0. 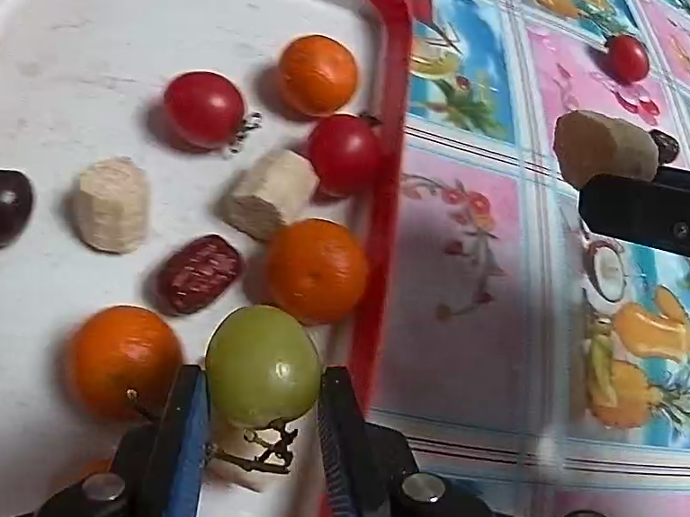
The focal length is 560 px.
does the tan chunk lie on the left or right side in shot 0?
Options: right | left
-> left
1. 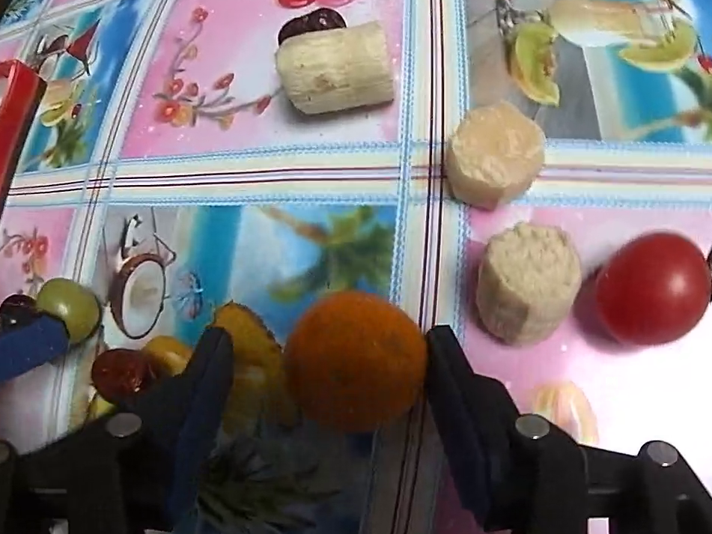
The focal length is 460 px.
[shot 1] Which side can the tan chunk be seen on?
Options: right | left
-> right
